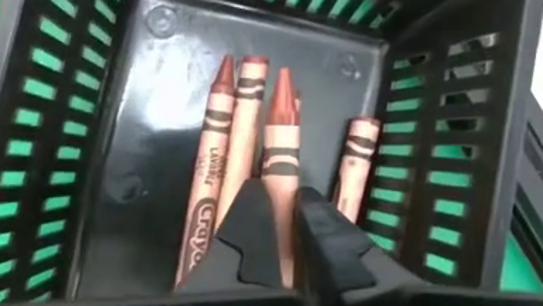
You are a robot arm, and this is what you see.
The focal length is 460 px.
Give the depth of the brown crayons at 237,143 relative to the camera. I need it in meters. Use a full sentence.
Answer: The brown crayons at 237,143 appears at a camera distance of 0.128 m.
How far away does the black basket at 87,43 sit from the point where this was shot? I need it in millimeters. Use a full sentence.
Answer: The camera sees the black basket at 87,43 at a depth of 128 mm.
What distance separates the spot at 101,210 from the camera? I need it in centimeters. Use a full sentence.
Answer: Seen from the camera, the spot at 101,210 lies at a depth of 14.1 cm.
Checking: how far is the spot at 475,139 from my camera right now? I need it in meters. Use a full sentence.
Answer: The spot at 475,139 is at a depth of 0.113 m.
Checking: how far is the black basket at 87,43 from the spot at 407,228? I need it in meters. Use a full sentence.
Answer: distance from the black basket at 87,43 to the spot at 407,228 is roughly 0.105 m
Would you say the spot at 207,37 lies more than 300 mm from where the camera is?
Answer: No
